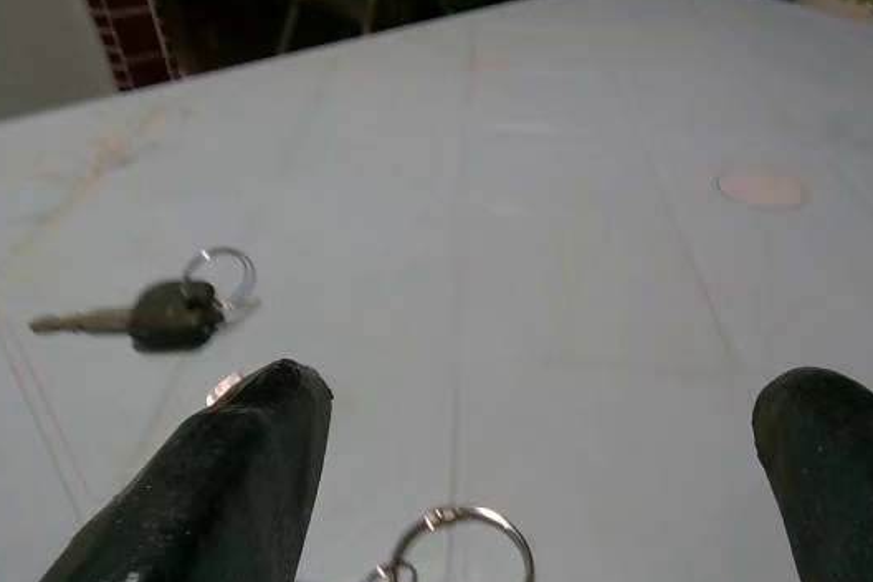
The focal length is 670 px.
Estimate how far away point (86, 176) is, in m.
0.398
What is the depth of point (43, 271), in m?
0.324
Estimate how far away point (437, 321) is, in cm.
29.3
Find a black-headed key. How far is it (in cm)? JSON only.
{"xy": [176, 316], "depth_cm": 27.9}
